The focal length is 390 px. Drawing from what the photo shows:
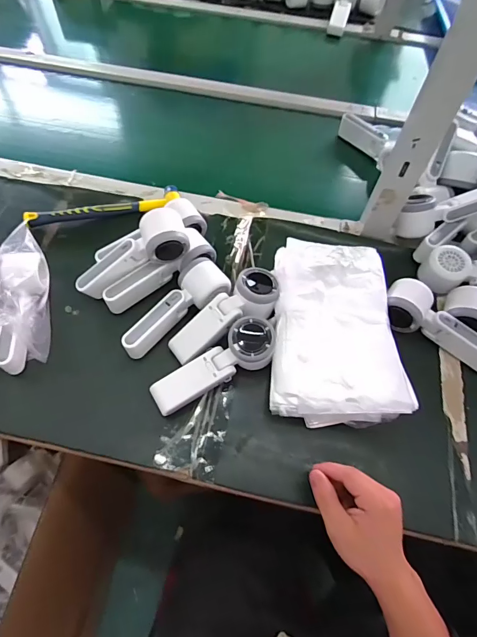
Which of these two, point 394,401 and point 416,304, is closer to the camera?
point 394,401

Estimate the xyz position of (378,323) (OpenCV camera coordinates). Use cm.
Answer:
(18.0, 0.7, 50.4)

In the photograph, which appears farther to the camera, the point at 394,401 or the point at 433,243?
the point at 433,243

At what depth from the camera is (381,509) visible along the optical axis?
38.3 centimetres

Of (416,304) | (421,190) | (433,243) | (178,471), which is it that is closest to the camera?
(178,471)

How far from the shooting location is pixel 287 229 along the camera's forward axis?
2.005 feet

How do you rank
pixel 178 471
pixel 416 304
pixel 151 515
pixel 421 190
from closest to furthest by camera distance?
pixel 178 471, pixel 416 304, pixel 421 190, pixel 151 515

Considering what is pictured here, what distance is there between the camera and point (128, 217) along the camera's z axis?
611mm

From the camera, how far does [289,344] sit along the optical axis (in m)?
0.474

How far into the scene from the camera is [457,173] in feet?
2.120

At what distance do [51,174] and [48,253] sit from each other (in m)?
0.175

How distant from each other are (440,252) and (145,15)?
1746 mm

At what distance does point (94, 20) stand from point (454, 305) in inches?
47.36

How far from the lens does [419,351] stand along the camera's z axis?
1.781 feet

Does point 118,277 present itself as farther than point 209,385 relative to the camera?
Yes

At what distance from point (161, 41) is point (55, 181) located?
4.889 feet

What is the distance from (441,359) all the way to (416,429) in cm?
11.2

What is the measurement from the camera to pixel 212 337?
0.492 metres

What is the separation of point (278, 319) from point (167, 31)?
5.889 feet

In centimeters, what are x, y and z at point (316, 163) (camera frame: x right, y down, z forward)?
(17.8, -35.6, 89.3)

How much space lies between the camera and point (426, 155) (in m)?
0.481

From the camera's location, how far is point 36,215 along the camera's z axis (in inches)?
23.25

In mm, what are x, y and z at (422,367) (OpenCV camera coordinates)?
(249, 66, 533)
